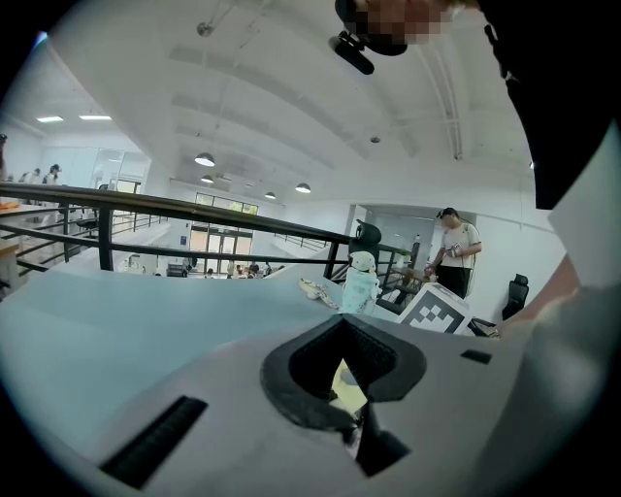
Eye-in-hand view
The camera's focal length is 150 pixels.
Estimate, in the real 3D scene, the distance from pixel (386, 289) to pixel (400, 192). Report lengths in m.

approximately 2.89 m

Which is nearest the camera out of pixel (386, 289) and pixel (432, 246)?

pixel (386, 289)

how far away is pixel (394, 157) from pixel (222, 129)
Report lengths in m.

approximately 5.20 m

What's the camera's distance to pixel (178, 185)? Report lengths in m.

approximately 4.90 m

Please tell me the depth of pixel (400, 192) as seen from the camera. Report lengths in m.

approximately 3.54 m

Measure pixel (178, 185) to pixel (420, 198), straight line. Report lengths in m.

approximately 8.90 m

